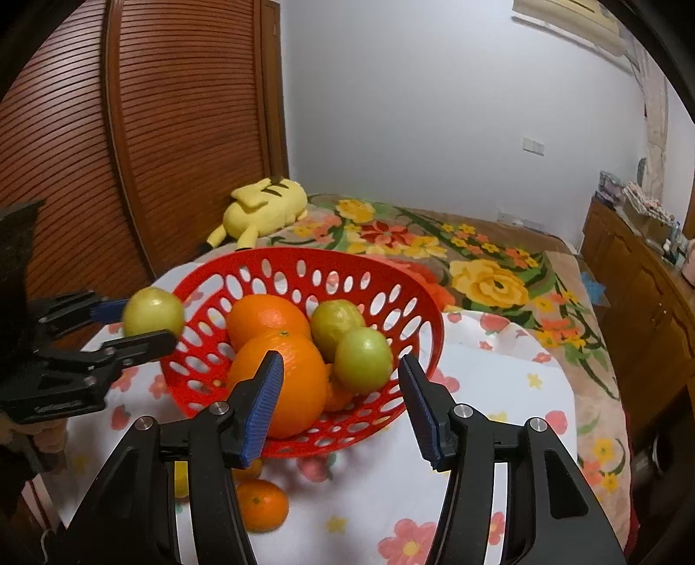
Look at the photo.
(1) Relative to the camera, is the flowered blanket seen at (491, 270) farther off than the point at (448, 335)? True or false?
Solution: true
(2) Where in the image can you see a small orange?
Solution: (261, 504)
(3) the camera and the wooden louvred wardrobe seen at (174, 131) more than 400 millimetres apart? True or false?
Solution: true
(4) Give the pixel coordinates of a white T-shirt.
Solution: I can't tell, because I don't see any white T-shirt.
